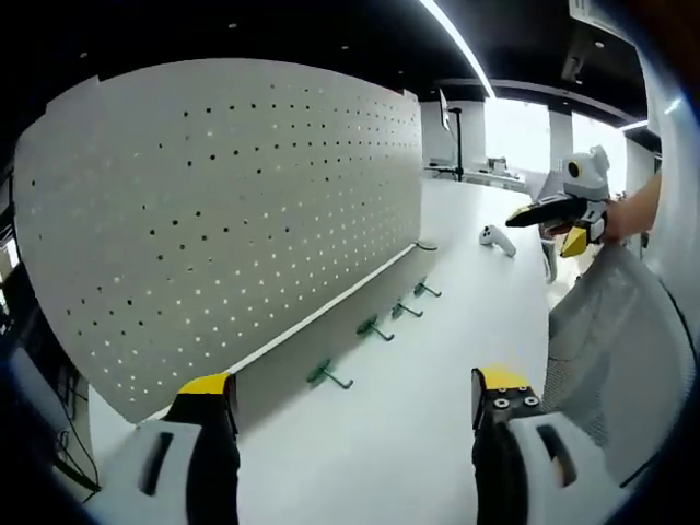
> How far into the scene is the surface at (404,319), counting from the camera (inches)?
Around 13.6 inches.
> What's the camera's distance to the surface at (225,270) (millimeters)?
Around 228 millimeters.
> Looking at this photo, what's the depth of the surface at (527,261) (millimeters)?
Around 476 millimeters.
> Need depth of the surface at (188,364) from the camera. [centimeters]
Around 20.6 centimeters.
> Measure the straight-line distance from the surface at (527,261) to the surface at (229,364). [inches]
Around 26.4 inches.
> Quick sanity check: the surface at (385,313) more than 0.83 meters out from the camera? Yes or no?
No.
